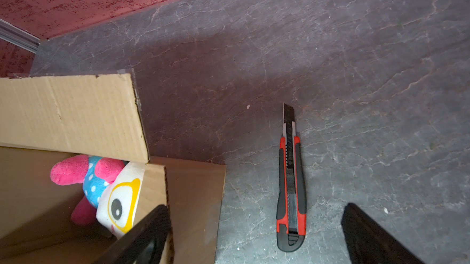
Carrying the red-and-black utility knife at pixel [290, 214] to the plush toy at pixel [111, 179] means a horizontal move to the left in the frame.
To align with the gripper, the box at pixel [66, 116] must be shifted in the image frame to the right.
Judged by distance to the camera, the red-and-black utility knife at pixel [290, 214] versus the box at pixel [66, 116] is farther.
